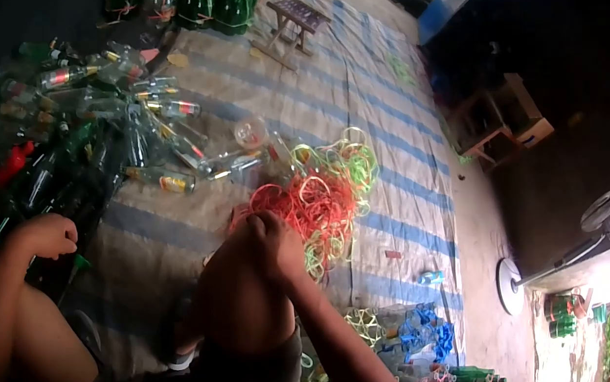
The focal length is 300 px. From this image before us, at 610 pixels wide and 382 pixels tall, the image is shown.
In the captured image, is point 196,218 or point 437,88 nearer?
point 196,218

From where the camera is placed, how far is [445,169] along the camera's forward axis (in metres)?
1.792

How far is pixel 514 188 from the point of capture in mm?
1869

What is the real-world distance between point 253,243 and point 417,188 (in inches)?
51.16

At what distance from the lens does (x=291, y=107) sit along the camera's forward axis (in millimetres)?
1421

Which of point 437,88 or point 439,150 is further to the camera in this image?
point 437,88

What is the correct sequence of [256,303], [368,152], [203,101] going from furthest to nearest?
1. [368,152]
2. [203,101]
3. [256,303]

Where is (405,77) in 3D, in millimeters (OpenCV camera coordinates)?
(787, -892, 2145)

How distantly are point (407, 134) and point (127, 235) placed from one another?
1.602 meters

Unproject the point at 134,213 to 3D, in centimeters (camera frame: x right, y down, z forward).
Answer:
(-55.5, 6.7, 87.1)

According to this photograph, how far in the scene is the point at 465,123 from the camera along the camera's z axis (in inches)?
84.92

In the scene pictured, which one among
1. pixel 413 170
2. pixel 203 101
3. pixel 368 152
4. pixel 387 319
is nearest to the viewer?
pixel 387 319

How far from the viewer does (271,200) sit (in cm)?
106.9

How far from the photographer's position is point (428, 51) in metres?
2.626

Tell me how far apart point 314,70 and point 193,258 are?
4.073ft

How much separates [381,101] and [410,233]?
0.875 m

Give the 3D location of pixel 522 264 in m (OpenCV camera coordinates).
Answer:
(1.644, 0.505, 1.773)

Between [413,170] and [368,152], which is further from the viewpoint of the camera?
[413,170]

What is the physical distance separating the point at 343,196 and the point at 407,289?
511mm

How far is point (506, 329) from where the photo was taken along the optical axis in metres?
1.458

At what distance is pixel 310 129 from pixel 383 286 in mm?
764

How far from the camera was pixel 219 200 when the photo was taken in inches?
40.54

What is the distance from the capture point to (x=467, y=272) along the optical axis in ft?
4.839
